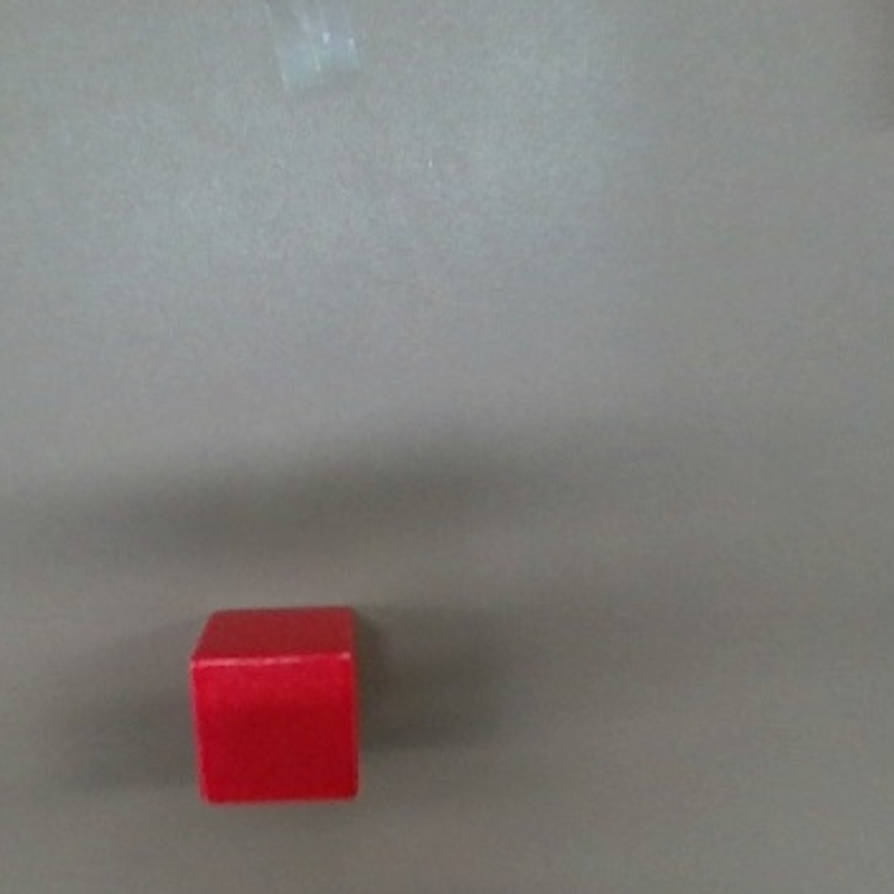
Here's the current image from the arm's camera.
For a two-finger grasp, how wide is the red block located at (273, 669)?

0.048 m

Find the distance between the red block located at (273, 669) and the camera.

Looks like 0.292 m.

